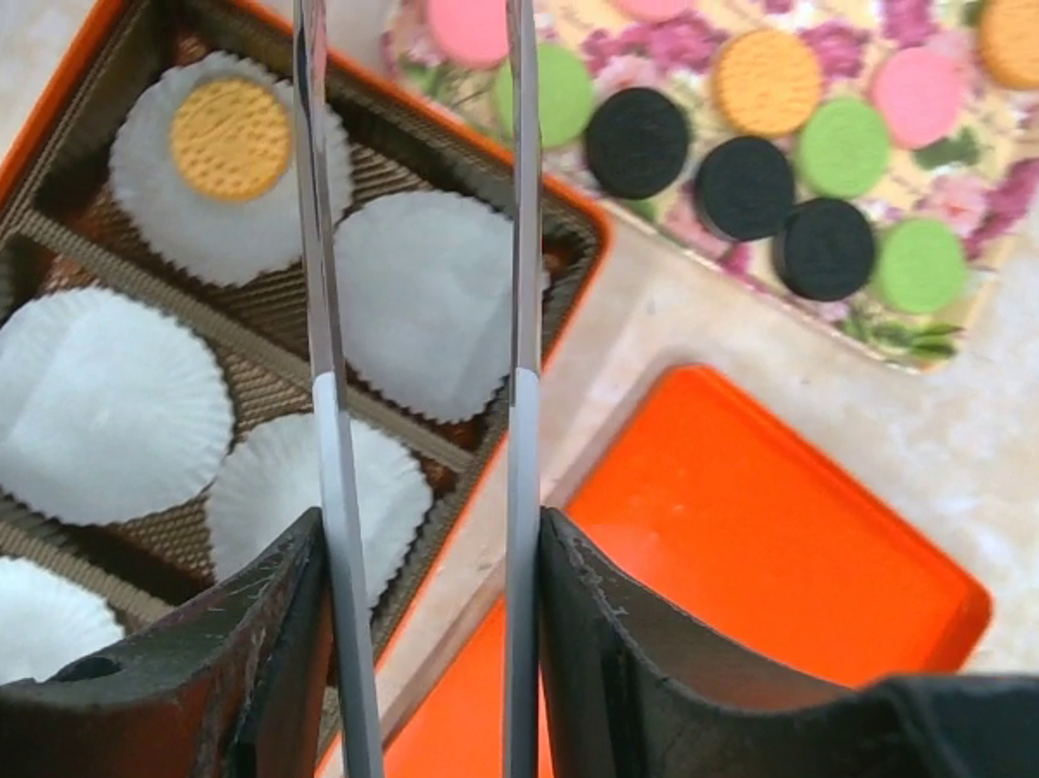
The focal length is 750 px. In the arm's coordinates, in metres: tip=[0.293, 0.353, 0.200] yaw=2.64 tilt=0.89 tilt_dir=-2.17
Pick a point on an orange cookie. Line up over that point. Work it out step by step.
Orange cookie: at (765, 76)
Spot straight below the gripper: (397, 473)
Offset right in the image ≈ 0.160 m
Offset up in the image ≈ 0.174 m
Image right, in the arm's axes = (cos(yaw), sin(yaw)) = (cos(2.64), sin(2.64)) = (-0.877, 0.481)
Image up, in the arm's axes = (-sin(yaw), cos(yaw)) = (-0.481, -0.877)
Move = offset right · image right + offset up · image up = 0.160 · (-0.877, 0.481) + 0.174 · (-0.481, -0.877) = (-0.224, -0.076) m
Goal = tip + move = (0.293, 0.353) + (-0.224, -0.076) = (0.069, 0.277) m
Length of the move = √((-0.224)² + (-0.076)²) = 0.237 m
Lined up before the move (within 0.02 m)? 0.237 ≥ 0.02, so no
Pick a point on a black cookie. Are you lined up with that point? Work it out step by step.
Black cookie: at (637, 133)
Spot straight below the gripper: (397, 473)
Offset right in the image ≈ 0.102 m
Offset up in the image ≈ 0.147 m
Image right, in the arm's axes = (cos(yaw), sin(yaw)) = (cos(2.64), sin(2.64)) = (-0.877, 0.481)
Image up, in the arm's axes = (-sin(yaw), cos(yaw)) = (-0.481, -0.877)
Move = offset right · image right + offset up · image up = 0.102 · (-0.877, 0.481) + 0.147 · (-0.481, -0.877) = (-0.160, -0.080) m
Goal = tip + move = (0.293, 0.353) + (-0.160, -0.080) = (0.133, 0.273) m
Length of the move = √((-0.160)² + (-0.080)²) = 0.179 m
Lined up (within 0.02 m)? 0.179 ≥ 0.02, so no
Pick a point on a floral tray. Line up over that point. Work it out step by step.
Floral tray: at (962, 181)
Spot straight below the gripper: (397, 473)
Offset right in the image ≈ 0.269 m
Offset up in the image ≈ 0.138 m
Image right, in the arm's axes = (cos(yaw), sin(yaw)) = (cos(2.64), sin(2.64)) = (-0.877, 0.481)
Image up, in the arm's axes = (-sin(yaw), cos(yaw)) = (-0.481, -0.877)
Move = offset right · image right + offset up · image up = 0.269 · (-0.877, 0.481) + 0.138 · (-0.481, -0.877) = (-0.302, 0.008) m
Goal = tip + move = (0.293, 0.353) + (-0.302, 0.008) = (-0.009, 0.361) m
Length of the move = √((-0.302)² + 0.008²) = 0.302 m
Lined up before the move (within 0.02 m)? 0.302 ≥ 0.02, so no
